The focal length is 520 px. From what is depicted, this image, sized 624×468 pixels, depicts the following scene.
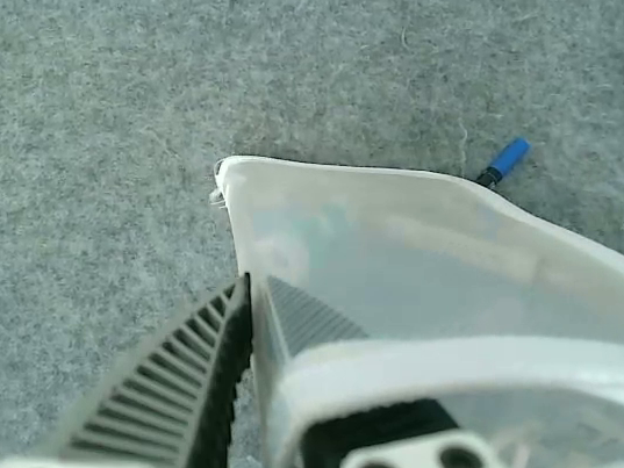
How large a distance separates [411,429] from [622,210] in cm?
24.8

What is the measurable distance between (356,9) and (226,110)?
0.305 feet

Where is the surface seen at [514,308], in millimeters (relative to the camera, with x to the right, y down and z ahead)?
(98, 36, 255)

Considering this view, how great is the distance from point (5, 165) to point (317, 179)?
0.163 metres

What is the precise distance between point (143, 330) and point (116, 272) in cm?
3.3

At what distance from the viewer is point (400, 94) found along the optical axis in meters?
0.286

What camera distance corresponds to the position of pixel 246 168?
0.886ft

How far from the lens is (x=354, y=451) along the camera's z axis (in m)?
0.080

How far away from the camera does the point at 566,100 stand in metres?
0.288

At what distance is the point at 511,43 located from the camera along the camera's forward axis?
0.293 meters

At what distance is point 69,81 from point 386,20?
0.576 feet

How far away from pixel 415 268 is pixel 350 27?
139mm

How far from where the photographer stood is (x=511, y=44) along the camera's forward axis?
29.3 cm

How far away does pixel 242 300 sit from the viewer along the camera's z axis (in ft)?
0.426

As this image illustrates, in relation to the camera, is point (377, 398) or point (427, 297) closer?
point (377, 398)

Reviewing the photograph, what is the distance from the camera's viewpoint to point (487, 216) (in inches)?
10.56

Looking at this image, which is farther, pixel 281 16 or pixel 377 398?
pixel 281 16

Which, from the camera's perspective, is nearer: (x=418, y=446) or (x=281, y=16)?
(x=418, y=446)

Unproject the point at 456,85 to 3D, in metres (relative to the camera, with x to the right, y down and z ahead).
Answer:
(0.079, -0.081, 0.288)

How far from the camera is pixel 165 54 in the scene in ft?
0.938

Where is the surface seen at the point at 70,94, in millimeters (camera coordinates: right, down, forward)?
(-129, -74, 280)
